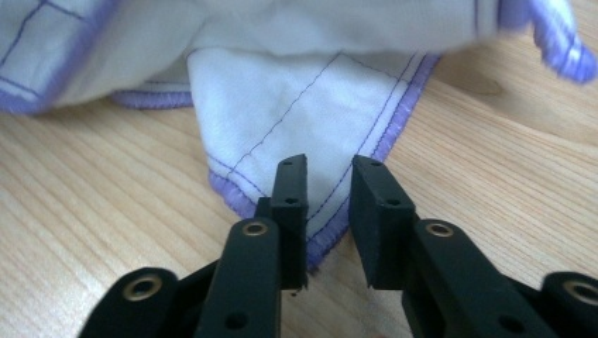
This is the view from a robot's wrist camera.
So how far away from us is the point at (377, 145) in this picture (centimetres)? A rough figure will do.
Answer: 11 centimeters
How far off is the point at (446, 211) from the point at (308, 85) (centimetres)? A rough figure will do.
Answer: 7 centimeters
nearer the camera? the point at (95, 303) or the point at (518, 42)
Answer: the point at (95, 303)
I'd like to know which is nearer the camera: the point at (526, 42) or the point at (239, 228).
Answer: the point at (239, 228)
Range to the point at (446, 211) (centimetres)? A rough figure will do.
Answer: 11 centimeters
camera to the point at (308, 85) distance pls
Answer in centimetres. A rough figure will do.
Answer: 13 centimeters
